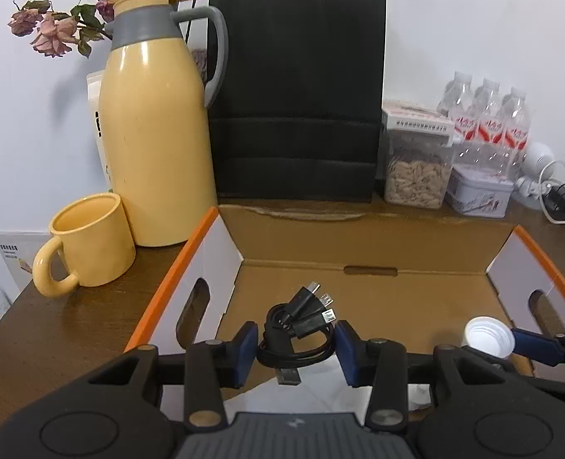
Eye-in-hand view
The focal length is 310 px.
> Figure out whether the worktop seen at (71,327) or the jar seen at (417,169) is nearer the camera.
the worktop
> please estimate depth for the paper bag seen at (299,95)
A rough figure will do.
41 cm
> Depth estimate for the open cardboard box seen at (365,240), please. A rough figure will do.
30 cm
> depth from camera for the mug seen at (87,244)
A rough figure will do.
28 cm
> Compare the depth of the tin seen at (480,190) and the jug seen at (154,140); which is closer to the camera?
the jug
